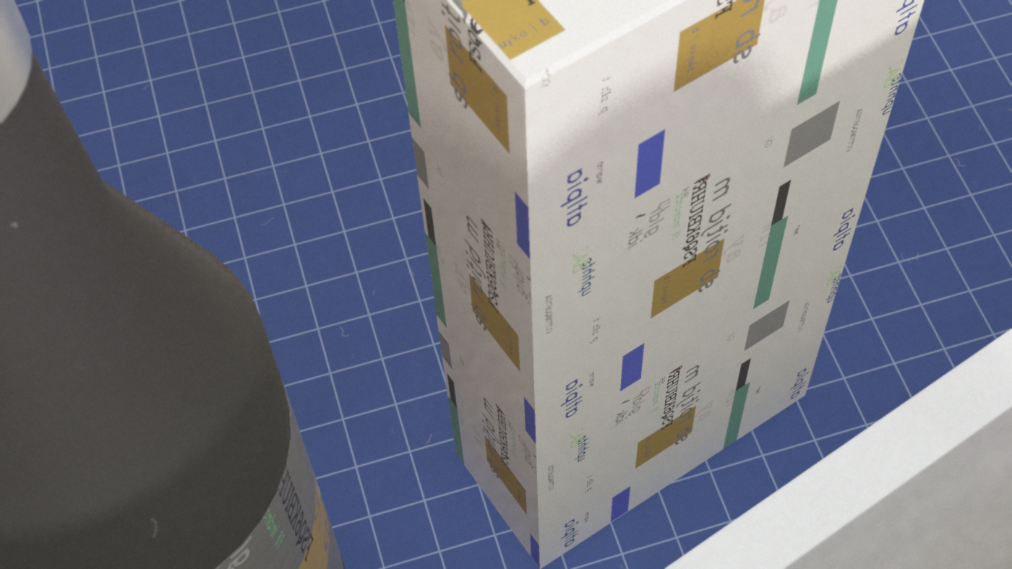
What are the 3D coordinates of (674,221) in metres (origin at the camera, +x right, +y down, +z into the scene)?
(0.030, -0.011, 0.267)

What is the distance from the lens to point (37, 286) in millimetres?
192

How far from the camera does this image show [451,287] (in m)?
0.299

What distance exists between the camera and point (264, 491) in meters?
0.248

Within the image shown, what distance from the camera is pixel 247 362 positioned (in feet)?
0.766

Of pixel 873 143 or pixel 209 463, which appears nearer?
pixel 209 463

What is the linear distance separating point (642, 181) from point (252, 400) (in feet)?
0.237

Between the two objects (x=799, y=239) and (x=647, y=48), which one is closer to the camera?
(x=647, y=48)

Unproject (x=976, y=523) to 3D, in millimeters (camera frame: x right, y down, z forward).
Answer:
(77, 39, 247)

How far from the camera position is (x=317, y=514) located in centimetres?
28.7

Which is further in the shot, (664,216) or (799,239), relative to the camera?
(799,239)

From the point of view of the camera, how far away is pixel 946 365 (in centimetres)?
39.1

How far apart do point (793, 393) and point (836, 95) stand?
12.8 centimetres

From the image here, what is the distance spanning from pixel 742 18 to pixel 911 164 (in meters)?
0.211

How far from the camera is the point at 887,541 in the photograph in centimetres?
21.3

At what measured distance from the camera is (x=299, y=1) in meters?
0.463

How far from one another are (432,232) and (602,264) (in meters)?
0.042

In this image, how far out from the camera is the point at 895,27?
26.2 cm

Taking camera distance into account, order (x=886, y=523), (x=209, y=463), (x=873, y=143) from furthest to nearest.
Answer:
1. (x=873, y=143)
2. (x=209, y=463)
3. (x=886, y=523)

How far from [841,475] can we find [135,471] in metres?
0.099

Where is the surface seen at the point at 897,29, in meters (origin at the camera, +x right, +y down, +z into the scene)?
(0.068, -0.044, 0.263)

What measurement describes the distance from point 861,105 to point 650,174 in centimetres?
5.2

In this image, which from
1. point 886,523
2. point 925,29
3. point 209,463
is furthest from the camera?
point 925,29
